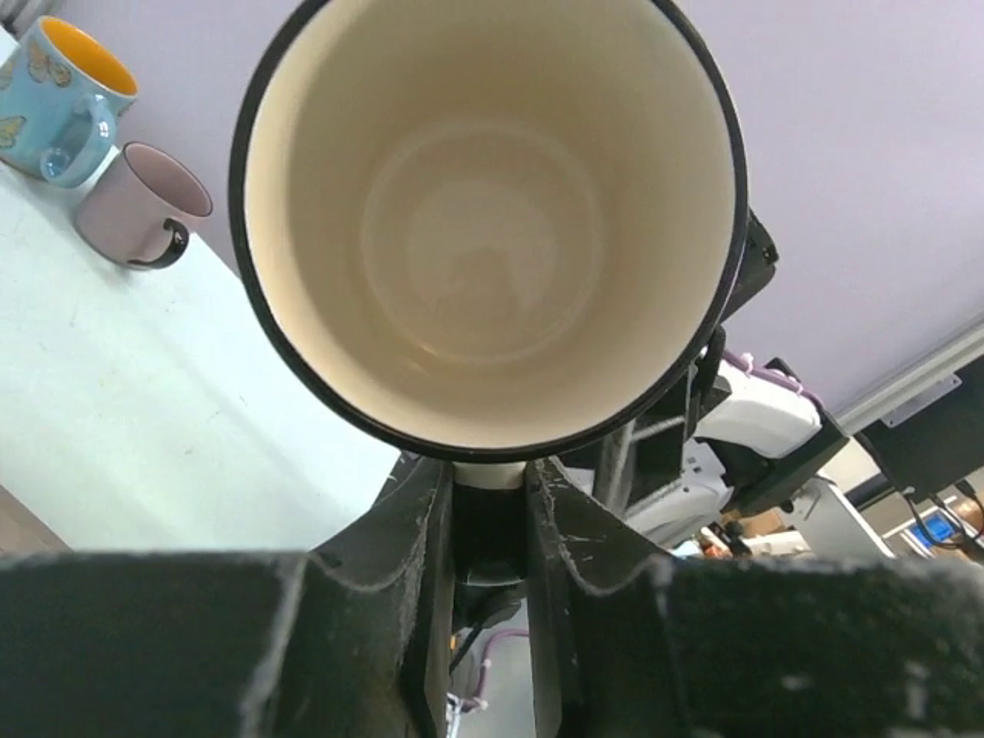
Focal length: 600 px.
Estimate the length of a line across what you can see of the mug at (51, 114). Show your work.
Real size ≈ 13.8 cm
Endpoints: (22, 171), (91, 39)
Apparent size = √((91 - 22)² + (171 - 39)²) = 149 px
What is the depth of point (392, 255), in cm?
14.8
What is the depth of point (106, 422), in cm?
44.0
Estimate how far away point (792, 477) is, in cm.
51.8
